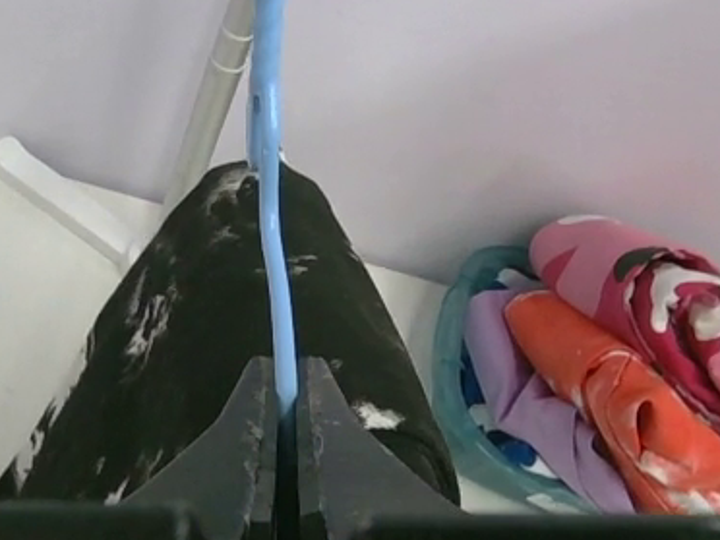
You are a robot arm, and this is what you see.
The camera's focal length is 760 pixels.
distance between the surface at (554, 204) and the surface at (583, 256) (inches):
5.0
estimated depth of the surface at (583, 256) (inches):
23.9
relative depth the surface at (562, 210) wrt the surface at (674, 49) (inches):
5.7
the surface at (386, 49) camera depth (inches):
23.2
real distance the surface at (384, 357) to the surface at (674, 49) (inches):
18.8
